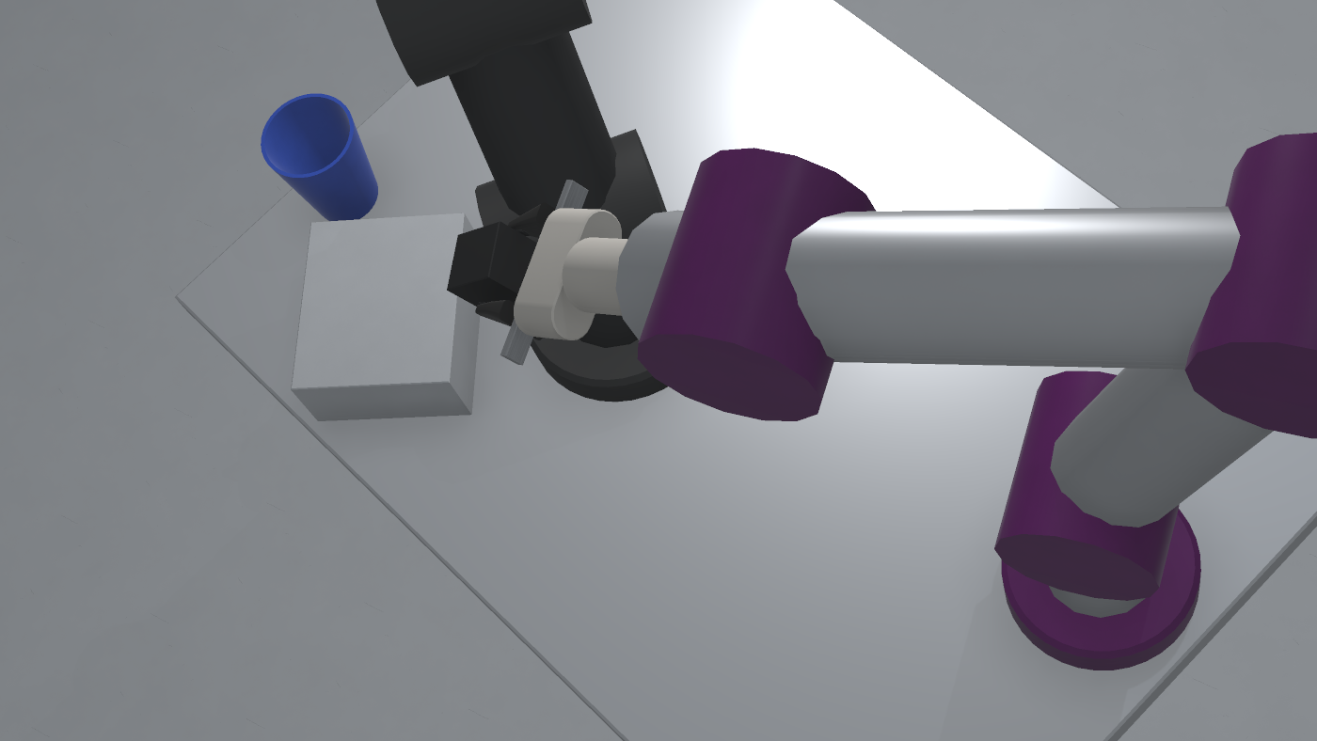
From the camera's viewpoint, the farther of the cup at (313, 147) and the cube at (490, 263) is the cup.
The depth gap between pixel (673, 245) and the farther box at (385, 321) is 48 cm.
Comparing pixel (261, 212) with pixel (1104, 596), the object at greater depth is pixel (261, 212).
The box at (385, 321) and the cup at (313, 147) sit about 19 cm from each other.
The depth of pixel (447, 140) is 173 cm.
By my estimate, pixel (424, 264) is 161 cm from the camera.
